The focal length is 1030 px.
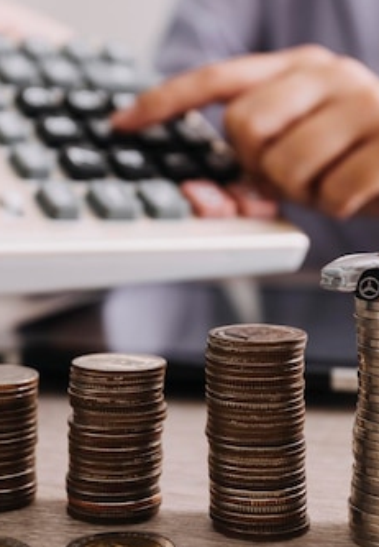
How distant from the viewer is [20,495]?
398 mm

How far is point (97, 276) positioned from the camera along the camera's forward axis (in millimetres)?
548

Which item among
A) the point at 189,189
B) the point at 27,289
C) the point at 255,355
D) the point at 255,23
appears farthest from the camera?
the point at 255,23

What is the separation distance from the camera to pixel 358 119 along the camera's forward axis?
657mm

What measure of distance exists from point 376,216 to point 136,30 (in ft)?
2.99

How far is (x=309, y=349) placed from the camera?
0.59m

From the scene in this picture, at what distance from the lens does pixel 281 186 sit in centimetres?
68

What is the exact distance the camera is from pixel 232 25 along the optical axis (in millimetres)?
1182

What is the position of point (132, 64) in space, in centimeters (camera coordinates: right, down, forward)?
(-4, -16, 80)

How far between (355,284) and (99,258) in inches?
9.0

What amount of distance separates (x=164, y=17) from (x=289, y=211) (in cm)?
52

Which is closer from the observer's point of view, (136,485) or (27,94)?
(136,485)

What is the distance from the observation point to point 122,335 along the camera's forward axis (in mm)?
636

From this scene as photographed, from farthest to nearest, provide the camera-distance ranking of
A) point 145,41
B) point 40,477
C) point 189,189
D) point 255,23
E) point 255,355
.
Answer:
point 145,41 → point 255,23 → point 189,189 → point 40,477 → point 255,355

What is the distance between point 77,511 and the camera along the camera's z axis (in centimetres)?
39

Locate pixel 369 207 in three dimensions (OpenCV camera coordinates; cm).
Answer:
(12, -4, 71)

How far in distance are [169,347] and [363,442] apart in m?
0.25

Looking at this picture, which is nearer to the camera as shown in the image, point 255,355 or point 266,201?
point 255,355

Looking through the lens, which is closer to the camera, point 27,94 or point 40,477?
point 40,477

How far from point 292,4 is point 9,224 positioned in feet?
2.48

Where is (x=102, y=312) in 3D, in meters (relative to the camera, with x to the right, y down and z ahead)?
(-0.06, 0.03, 0.72)

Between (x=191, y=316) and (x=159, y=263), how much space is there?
6.2 inches

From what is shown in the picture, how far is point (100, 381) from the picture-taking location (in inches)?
15.1
